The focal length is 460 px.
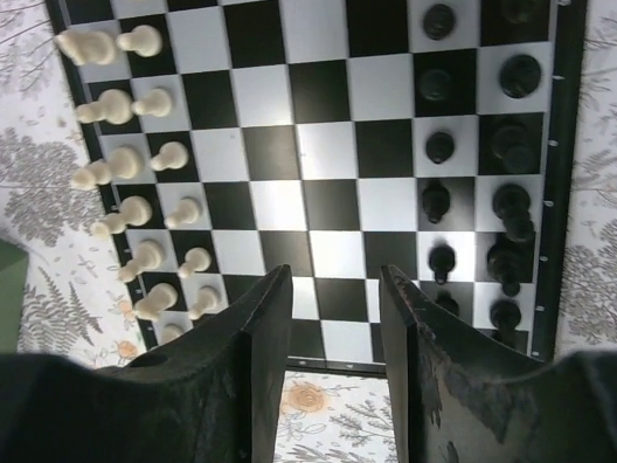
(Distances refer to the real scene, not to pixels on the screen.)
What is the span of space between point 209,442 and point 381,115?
19.9 cm

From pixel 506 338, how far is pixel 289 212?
5.86 inches

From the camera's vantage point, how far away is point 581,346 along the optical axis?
0.273m

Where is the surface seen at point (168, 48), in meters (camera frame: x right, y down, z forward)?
(-0.076, -0.100, 0.252)

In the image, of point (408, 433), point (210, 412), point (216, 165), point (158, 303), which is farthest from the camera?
point (158, 303)

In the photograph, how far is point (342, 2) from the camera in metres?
0.218

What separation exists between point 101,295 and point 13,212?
9.0cm

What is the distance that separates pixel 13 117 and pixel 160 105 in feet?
0.438

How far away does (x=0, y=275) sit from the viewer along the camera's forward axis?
0.349 meters

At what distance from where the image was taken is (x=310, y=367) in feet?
1.042

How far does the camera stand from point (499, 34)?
20.3 centimetres

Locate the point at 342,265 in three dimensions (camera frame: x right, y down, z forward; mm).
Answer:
(21, 21, 277)

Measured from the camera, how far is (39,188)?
34.2cm

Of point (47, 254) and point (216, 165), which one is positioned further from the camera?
point (47, 254)

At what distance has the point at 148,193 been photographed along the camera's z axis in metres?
0.295

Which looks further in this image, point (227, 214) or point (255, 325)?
point (227, 214)

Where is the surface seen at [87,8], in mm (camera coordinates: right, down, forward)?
(-123, -123, 256)

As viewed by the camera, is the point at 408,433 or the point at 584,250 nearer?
the point at 408,433

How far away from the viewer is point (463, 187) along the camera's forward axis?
0.237 meters

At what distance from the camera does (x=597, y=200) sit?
23.6 cm

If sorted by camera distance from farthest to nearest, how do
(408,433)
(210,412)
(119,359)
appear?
(119,359), (408,433), (210,412)

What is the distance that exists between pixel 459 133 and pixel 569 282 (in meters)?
0.115

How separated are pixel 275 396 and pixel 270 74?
0.575ft
